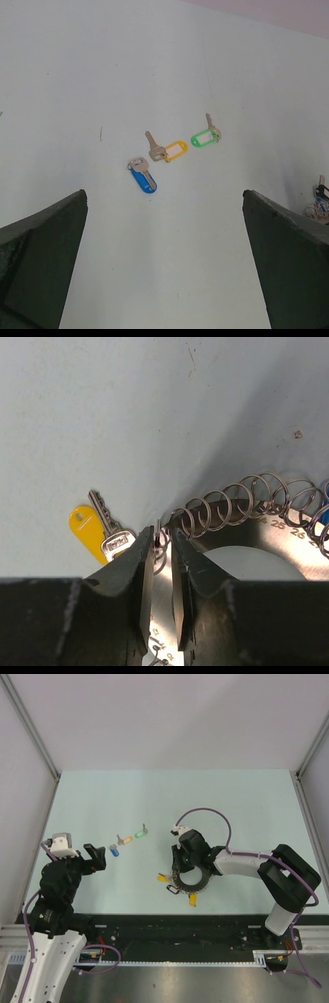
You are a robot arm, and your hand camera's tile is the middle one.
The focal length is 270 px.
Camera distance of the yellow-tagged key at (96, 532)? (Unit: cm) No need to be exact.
I'd say 19 centimeters.
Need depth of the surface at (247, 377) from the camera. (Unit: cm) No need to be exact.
14 centimeters.
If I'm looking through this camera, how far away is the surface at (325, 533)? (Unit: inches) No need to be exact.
5 inches, roughly.
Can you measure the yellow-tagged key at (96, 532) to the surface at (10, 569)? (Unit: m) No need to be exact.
Straight line: 0.10 meters.
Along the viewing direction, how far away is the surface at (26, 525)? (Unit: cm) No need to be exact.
Roughly 21 centimeters.
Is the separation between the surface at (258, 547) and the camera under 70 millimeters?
no
